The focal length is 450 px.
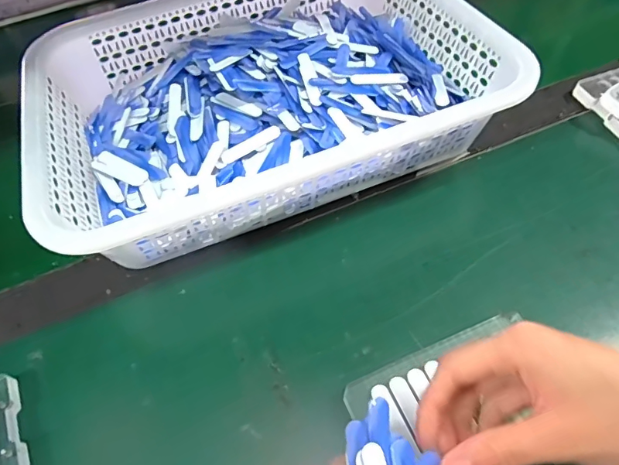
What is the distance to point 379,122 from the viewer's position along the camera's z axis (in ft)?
1.15

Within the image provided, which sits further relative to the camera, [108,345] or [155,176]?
[155,176]

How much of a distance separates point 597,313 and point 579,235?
0.200 ft

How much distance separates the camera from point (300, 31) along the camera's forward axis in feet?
1.37

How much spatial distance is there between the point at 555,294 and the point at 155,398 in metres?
0.27

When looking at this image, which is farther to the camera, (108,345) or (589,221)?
(589,221)

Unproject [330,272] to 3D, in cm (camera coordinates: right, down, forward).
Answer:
(1.5, 2.9, 32.8)

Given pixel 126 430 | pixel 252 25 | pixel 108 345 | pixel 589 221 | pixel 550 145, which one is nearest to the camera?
pixel 126 430

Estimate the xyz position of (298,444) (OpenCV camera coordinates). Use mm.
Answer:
(-7, 122, 269)

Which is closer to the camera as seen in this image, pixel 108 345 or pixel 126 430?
pixel 126 430

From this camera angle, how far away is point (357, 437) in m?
0.22

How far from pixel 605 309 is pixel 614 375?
0.14 metres

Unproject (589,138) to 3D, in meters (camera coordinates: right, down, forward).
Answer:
(0.235, -0.080, 0.389)

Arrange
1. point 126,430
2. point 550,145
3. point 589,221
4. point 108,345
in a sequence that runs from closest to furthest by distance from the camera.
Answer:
1. point 126,430
2. point 108,345
3. point 589,221
4. point 550,145

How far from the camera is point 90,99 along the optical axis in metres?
0.41

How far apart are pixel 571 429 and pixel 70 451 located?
0.27 m

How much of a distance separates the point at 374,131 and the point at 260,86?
0.353 ft

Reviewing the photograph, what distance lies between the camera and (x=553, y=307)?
308mm

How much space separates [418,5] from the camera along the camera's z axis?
407 millimetres

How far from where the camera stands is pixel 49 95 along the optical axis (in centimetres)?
35.6

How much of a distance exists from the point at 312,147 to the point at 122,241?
0.16 meters

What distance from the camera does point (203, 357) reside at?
0.985 ft

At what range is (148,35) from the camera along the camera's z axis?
413 millimetres
